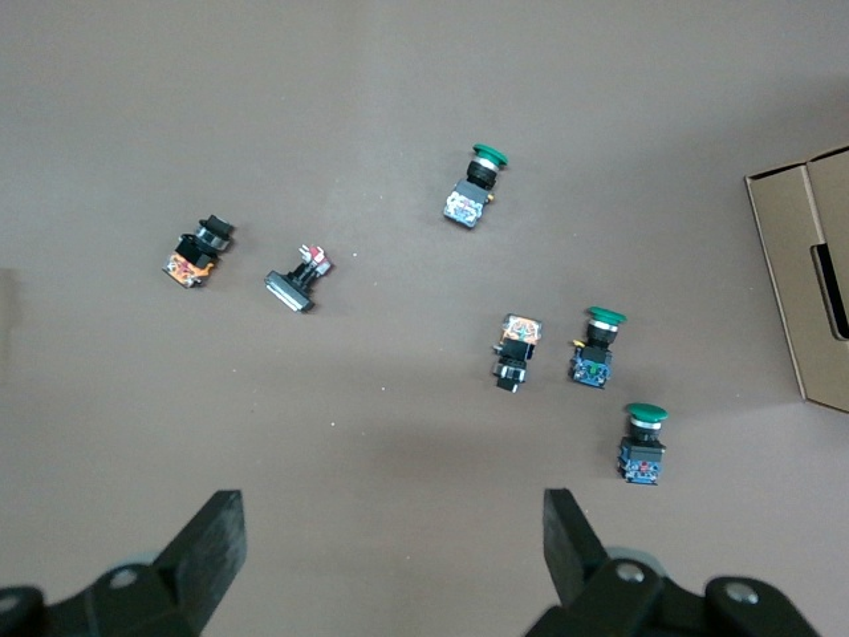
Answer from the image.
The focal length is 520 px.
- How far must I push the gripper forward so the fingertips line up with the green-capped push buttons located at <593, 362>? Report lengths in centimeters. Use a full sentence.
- Measured along the approach axis, the fingertips are short of the green-capped push buttons located at <593, 362> by 35.0 cm.
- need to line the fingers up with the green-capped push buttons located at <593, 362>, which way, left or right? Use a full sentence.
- In the photo, the green-capped push buttons located at <593, 362> are found to the right of the gripper.
